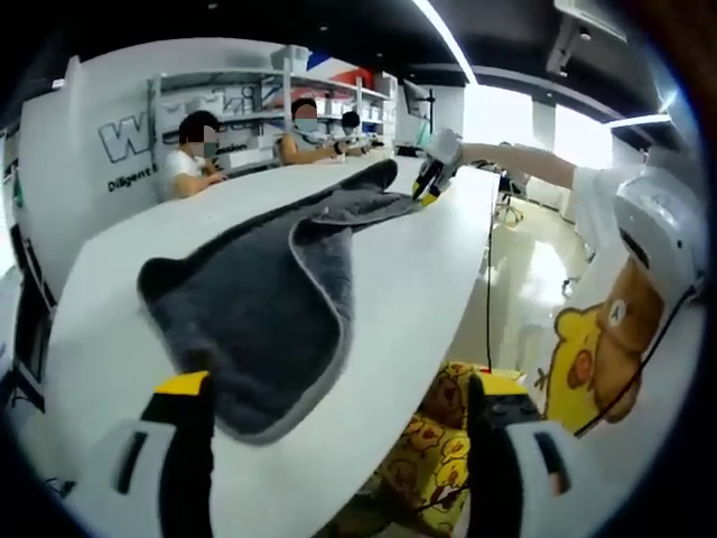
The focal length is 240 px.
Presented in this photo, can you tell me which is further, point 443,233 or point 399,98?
point 399,98

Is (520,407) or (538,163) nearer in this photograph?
(520,407)

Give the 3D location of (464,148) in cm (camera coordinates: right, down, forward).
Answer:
(25.9, -27.9, 44.7)

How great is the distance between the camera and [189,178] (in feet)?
2.75

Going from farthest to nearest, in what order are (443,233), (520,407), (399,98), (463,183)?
1. (399,98)
2. (463,183)
3. (443,233)
4. (520,407)

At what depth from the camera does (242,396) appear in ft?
0.49

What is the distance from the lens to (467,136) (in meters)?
5.12

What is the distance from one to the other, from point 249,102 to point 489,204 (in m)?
3.54

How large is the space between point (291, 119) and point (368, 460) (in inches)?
83.56

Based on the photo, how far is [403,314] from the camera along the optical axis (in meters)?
0.24

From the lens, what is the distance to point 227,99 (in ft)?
7.48

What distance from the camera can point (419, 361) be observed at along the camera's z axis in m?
0.19

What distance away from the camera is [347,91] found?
142.22 inches

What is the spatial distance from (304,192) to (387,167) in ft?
0.88

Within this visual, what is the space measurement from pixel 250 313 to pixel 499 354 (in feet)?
4.57

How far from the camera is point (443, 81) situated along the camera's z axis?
458.2 centimetres

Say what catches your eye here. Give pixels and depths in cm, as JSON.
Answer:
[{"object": "table", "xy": [437, 258], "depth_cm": 35.0}, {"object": "towel", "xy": [268, 296], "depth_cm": 25.9}]

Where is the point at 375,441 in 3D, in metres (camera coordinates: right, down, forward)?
(0.017, 0.119, 0.132)
